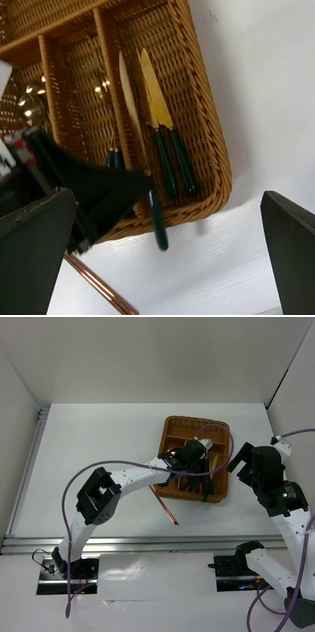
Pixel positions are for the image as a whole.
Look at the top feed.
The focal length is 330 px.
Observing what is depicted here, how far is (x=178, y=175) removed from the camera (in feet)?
1.28

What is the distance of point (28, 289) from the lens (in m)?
0.11

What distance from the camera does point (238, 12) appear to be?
1.256 ft

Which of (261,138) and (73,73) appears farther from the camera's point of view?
(73,73)

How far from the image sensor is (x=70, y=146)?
1.375ft

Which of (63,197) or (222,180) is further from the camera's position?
(222,180)

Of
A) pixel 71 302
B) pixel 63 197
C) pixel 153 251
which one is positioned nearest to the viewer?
pixel 63 197

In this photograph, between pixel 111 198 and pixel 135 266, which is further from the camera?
pixel 135 266

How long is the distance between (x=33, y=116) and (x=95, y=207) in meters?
0.24

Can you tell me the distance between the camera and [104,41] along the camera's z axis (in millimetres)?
389

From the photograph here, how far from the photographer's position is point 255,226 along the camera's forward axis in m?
0.36

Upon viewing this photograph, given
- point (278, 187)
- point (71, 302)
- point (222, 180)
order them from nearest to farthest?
point (222, 180), point (278, 187), point (71, 302)

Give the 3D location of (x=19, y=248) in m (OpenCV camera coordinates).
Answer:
(-0.043, 0.028, 0.104)

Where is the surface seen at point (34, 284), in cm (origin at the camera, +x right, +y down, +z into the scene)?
(-4.2, 4.3, 11.5)

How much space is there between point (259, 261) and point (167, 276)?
114 mm

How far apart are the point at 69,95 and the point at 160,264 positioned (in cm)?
24.9

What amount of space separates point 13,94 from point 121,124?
0.21 metres

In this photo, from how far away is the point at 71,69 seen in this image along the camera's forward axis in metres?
0.46

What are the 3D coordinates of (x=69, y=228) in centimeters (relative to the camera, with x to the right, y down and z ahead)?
(-3.9, 3.1, 14.9)

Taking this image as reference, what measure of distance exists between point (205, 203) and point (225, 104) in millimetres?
128

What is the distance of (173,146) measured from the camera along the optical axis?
391 mm

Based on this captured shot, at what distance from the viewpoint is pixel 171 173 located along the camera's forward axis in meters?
0.39

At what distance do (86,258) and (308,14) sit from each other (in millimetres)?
407
